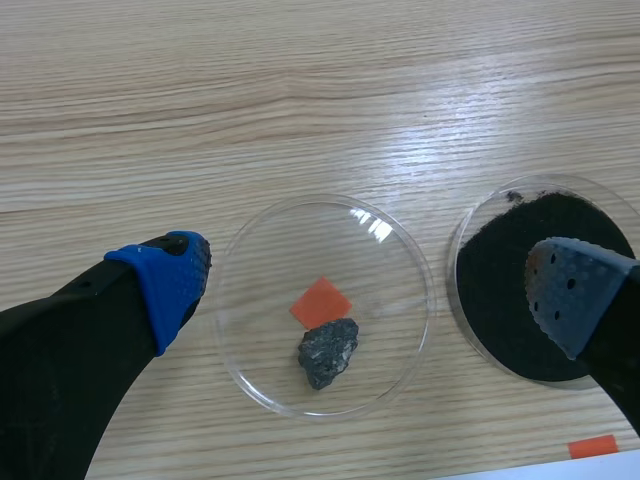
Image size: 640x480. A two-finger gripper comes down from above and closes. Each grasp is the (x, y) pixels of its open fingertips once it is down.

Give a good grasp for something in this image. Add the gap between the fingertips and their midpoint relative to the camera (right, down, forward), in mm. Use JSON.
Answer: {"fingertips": [[292, 308], [363, 386]], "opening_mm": 43, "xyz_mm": [2, 41, 162]}

